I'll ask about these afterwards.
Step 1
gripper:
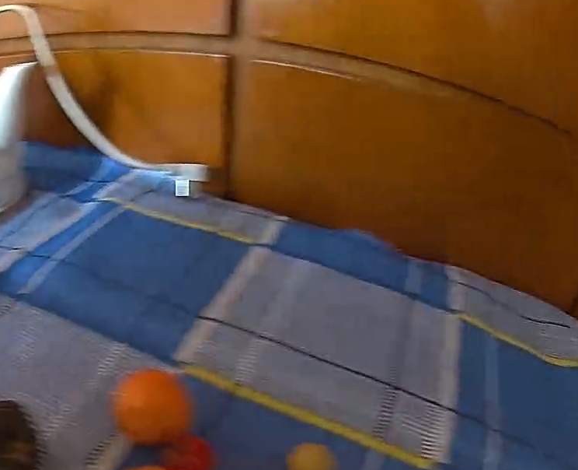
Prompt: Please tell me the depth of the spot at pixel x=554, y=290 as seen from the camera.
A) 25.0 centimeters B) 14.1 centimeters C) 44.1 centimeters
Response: C

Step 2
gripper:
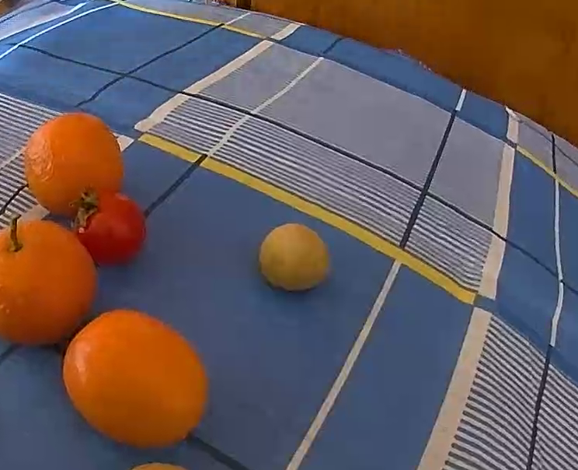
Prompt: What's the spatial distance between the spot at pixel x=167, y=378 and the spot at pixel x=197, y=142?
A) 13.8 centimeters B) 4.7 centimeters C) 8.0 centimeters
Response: A

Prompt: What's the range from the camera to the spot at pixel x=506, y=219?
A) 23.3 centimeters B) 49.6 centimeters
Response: A

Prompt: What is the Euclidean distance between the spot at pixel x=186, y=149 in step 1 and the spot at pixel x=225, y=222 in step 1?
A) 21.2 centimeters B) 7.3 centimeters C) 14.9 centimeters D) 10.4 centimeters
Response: D

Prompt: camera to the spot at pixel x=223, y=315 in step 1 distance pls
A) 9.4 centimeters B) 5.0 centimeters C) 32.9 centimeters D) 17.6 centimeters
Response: C

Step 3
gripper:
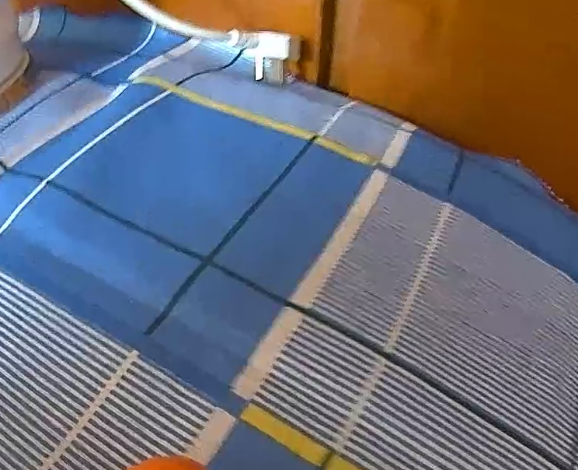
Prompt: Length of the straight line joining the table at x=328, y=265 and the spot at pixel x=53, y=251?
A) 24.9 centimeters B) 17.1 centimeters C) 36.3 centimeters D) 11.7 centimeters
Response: D

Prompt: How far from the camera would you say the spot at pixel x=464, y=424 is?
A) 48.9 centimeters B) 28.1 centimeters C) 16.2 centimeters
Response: C

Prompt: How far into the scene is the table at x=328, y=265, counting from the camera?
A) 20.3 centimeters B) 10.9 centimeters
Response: A

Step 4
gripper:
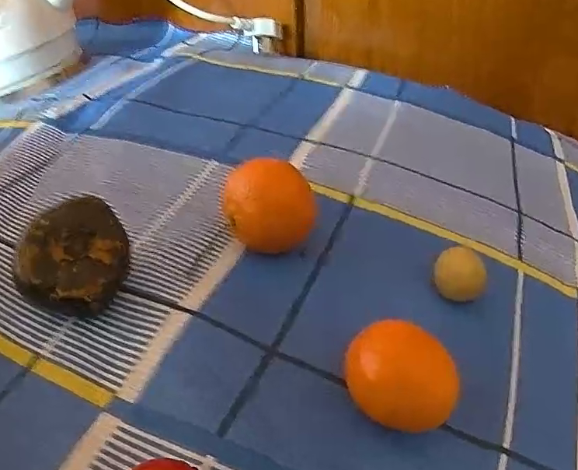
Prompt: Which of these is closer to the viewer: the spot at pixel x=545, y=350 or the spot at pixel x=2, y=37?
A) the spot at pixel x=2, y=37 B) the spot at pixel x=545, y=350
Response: B

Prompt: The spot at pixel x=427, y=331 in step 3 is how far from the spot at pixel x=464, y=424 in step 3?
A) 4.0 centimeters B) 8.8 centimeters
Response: A

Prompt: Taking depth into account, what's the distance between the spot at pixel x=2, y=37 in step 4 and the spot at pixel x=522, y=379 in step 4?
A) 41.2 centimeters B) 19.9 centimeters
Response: A

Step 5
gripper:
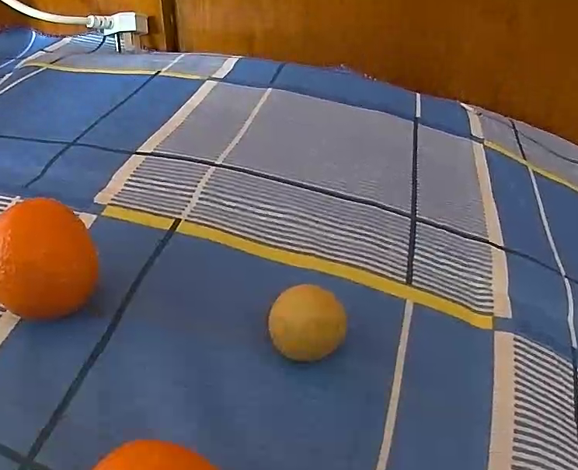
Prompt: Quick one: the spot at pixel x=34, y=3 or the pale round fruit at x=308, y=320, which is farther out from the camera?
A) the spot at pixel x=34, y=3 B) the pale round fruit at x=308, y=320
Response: A

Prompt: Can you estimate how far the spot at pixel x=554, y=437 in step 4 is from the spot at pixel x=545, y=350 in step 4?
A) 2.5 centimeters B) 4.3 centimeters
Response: B

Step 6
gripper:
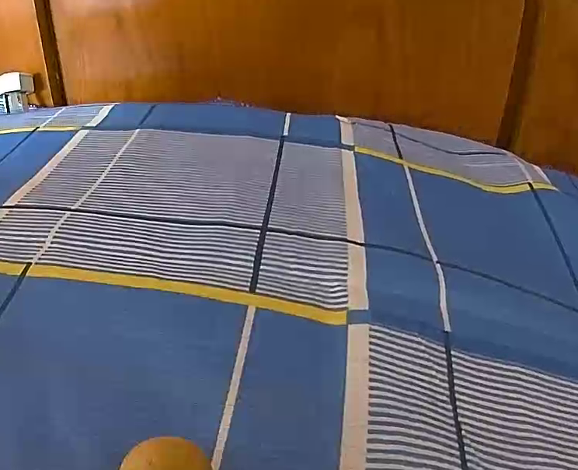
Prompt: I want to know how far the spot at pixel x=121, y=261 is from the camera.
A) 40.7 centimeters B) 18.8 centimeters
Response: B

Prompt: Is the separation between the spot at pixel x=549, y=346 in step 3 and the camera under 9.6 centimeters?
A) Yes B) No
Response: B

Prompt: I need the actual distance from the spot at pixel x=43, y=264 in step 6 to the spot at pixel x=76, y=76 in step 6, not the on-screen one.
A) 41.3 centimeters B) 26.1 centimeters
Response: B

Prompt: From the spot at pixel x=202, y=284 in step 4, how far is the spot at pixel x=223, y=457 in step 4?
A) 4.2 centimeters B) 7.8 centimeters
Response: B

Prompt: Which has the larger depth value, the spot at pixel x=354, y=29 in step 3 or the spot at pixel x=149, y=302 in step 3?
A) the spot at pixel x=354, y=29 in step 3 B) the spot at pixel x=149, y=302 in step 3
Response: A

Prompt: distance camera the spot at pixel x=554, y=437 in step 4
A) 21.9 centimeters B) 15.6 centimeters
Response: B

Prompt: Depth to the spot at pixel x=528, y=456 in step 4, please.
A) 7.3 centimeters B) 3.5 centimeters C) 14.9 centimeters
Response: C

